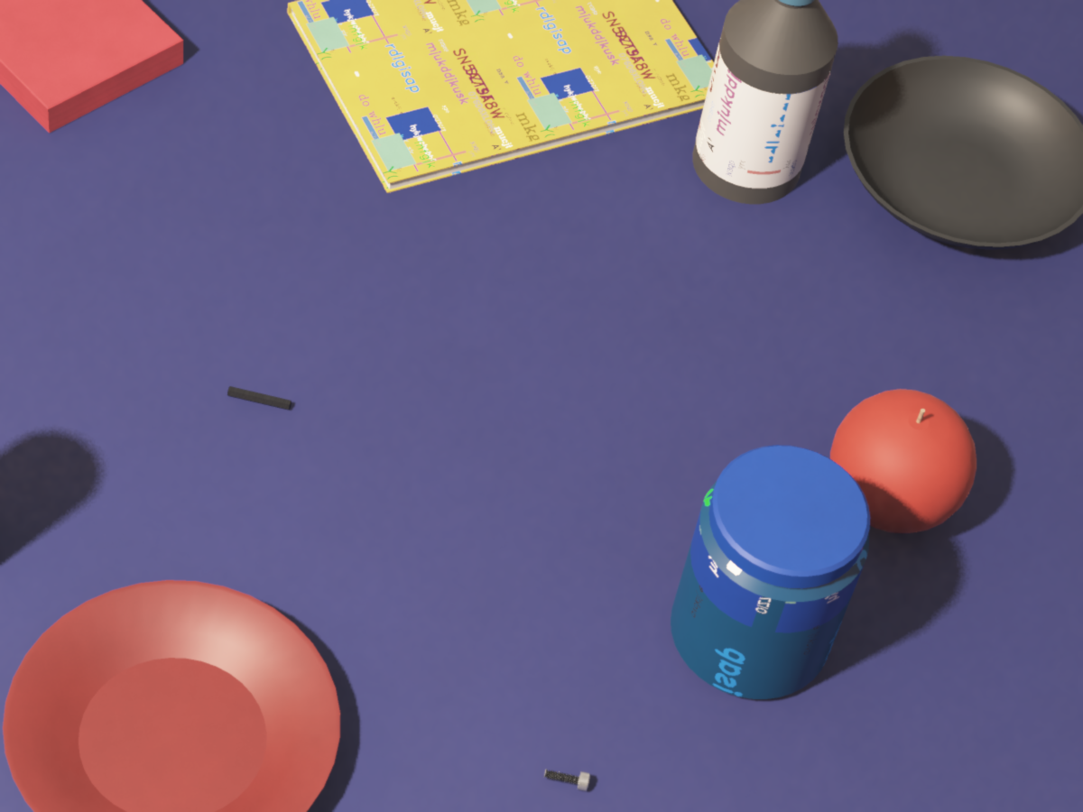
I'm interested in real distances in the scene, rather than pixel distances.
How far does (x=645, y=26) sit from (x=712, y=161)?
133mm

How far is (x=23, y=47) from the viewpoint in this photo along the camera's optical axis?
1564 millimetres

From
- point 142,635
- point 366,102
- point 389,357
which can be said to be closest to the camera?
point 142,635

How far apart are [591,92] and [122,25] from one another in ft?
0.971

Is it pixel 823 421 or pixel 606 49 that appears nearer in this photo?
pixel 823 421

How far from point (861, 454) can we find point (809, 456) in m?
0.091

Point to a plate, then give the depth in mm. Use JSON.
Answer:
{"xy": [171, 706], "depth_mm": 1320}

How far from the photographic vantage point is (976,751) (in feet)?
4.483

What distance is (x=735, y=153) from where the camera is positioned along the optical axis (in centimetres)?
155.6

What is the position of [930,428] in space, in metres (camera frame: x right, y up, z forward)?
(0.213, -0.012, 1.400)

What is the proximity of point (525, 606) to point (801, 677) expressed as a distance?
0.506ft

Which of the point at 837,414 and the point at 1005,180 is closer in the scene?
the point at 837,414

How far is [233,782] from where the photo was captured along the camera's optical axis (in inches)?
51.11

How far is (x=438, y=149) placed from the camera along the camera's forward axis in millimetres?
1571

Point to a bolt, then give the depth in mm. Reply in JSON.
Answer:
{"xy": [579, 779], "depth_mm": 1317}

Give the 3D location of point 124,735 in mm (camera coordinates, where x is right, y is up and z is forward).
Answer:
(-214, -169, 1307)

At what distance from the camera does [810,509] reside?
1298 mm

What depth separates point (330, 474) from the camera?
56.13 inches

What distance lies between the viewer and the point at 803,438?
148.1cm
